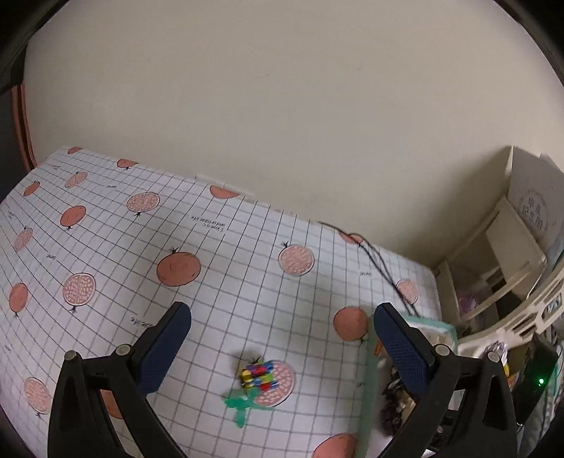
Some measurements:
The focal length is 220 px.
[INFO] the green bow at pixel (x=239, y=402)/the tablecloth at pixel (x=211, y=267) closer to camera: green bow
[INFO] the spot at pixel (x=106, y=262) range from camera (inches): 11
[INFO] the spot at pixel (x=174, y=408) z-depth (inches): 7
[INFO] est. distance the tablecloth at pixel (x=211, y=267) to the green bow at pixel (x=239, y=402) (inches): 8
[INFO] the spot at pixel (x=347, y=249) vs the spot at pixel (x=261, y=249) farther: spot at pixel (x=347, y=249)
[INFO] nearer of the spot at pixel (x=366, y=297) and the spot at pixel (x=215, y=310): spot at pixel (x=215, y=310)
